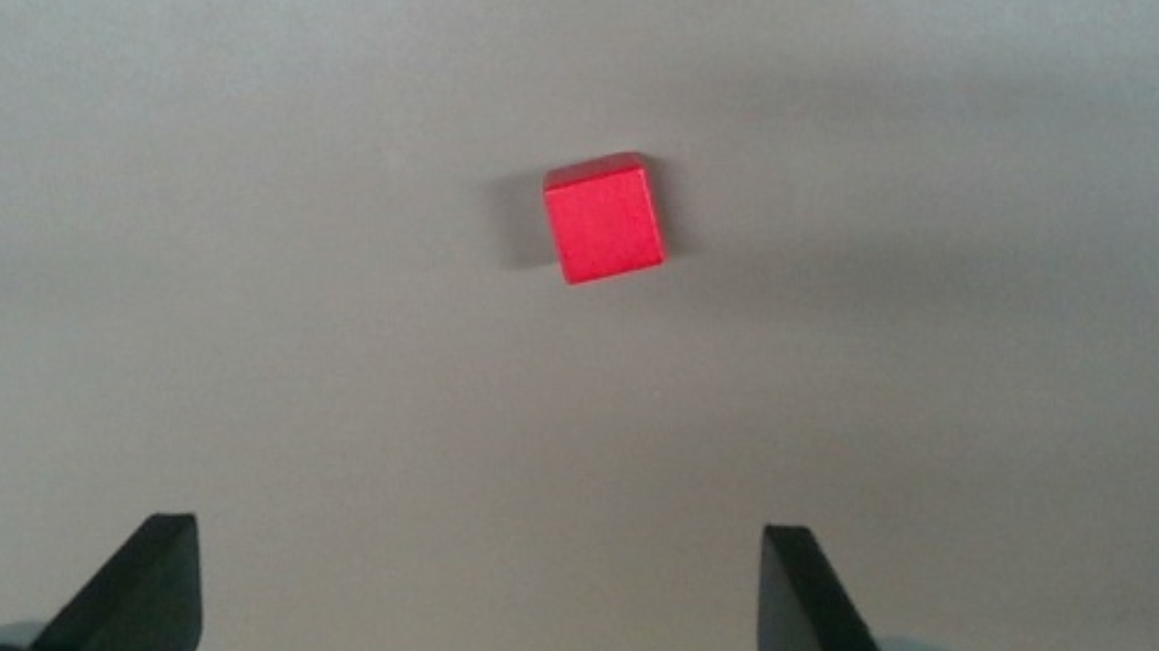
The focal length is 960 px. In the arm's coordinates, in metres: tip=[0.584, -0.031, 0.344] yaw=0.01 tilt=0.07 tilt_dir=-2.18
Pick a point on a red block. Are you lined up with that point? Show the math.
Red block: at (595, 200)
Going straight down, the gripper lands at: (547, 244)
Offset right in the picture ≈ 0.025 m
Offset up in the picture ≈ 0.030 m
Picture right, in the arm's axes = (cos(yaw), sin(yaw)) = (cos(0.01), sin(0.01)) = (1.000, 0.010)
Picture up, in the arm's axes = (-sin(yaw), cos(yaw)) = (-0.010, 1.000)
Move = offset right × picture right + offset up × picture up = 0.025 × (1.000, 0.010) + 0.030 × (-0.010, 1.000) = (0.025, 0.030) m
Target = tip + move = (0.584, -0.031) + (0.025, 0.030) = (0.609, -0.001) m
Distance to move = √(0.025² + 0.030²) = 0.039 m
Lined up (within 0.02 m)? 0.039 ≥ 0.02, so no
